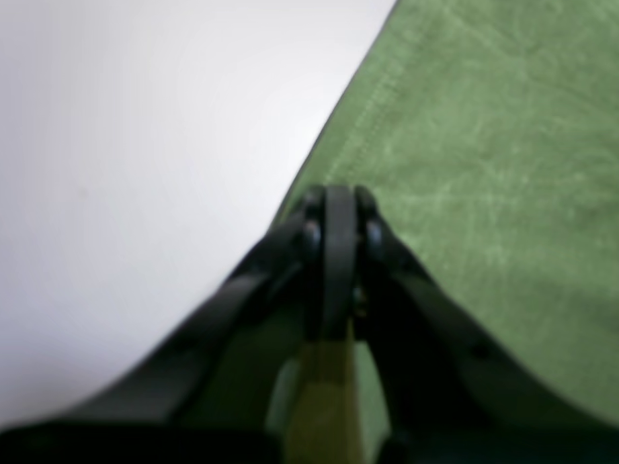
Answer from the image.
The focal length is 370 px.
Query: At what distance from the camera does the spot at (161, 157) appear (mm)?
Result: The depth is 130 millimeters.
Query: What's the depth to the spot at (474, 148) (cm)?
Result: 14.4 centimeters from the camera.
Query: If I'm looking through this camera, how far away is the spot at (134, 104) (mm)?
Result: Around 131 millimeters.
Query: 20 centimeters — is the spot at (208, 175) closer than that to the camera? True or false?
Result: true
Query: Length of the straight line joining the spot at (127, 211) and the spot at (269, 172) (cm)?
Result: approx 5.0 centimeters
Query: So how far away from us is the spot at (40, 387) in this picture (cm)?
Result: The depth is 11.9 centimeters.
